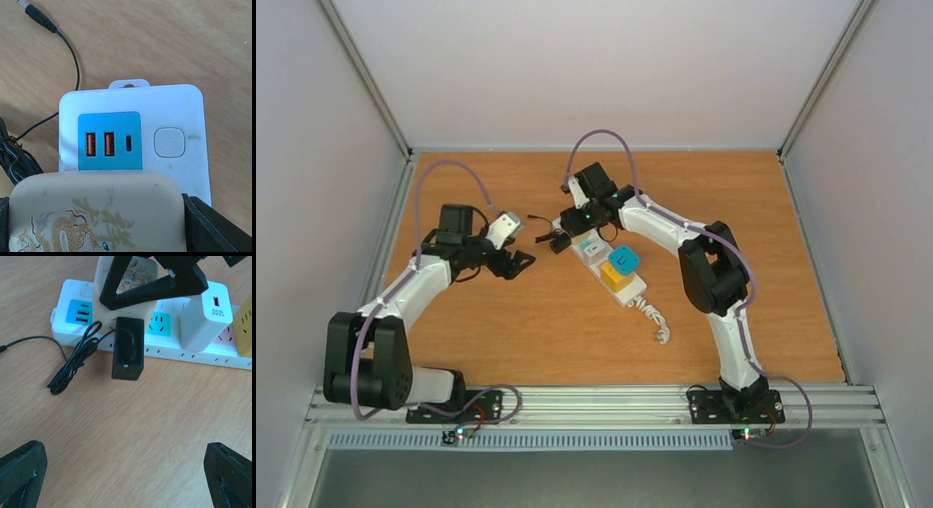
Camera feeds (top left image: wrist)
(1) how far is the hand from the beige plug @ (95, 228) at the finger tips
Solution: approx 16 millimetres
